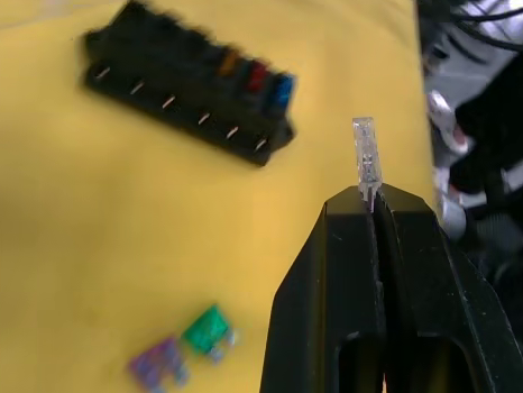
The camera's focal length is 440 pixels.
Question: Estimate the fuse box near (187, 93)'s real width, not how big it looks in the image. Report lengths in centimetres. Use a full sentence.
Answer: The width of the fuse box near (187, 93) is 4.4 centimetres.

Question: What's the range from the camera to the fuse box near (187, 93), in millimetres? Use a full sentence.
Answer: In camera coordinates, the fuse box near (187, 93) has a depth of 198 millimetres.

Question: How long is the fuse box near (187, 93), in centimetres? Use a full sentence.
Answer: End to end, the fuse box near (187, 93) spans about 10.5 centimetres.

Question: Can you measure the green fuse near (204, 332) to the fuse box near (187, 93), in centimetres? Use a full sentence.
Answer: The actual distance between the green fuse near (204, 332) and the fuse box near (187, 93) is close to 10.1 centimetres.

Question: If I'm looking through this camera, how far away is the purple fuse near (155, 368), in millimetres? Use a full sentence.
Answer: From the lens, the purple fuse near (155, 368) is about 152 millimetres away.

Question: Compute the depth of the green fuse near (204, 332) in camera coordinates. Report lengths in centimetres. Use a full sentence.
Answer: The camera is separated from the green fuse near (204, 332) by 16.1 centimetres.

